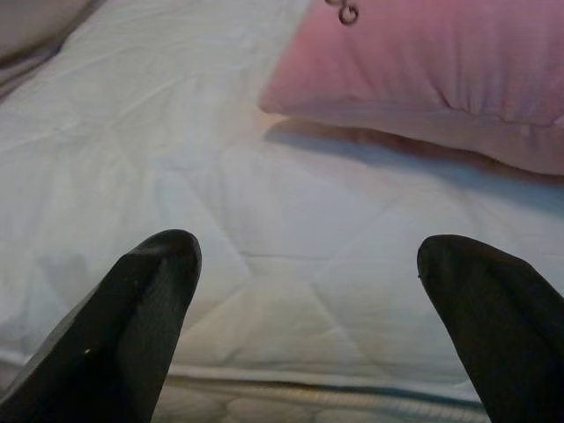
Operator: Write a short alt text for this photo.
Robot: A pink pillow rests on a white quilted surface in front of two dark gripper fingers.
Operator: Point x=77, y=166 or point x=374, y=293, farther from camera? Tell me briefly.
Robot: Point x=77, y=166 is deeper.
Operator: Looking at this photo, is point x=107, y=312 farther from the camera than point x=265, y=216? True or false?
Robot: False
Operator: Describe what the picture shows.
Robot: The picture shows a gripper's two dark fingers over a white quilted surface that looks like a mattress, with a pink cushion at the upper right and some greyish fabric in the top left corner.
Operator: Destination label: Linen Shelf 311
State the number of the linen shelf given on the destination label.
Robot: Linen Shelf 311
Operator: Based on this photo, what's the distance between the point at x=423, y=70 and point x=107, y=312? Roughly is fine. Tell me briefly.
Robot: I get 188 millimetres.
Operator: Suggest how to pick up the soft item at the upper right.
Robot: Pinch it gently by its near corner or edge and lift slowly, since it is soft and will squash and sag.
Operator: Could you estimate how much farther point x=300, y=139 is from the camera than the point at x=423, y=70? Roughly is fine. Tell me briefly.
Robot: The gap is 78 millimetres.
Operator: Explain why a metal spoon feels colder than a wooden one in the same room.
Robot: Metal conducts heat away from your hand faster than wood does, so it feels colder even at the same temperature.
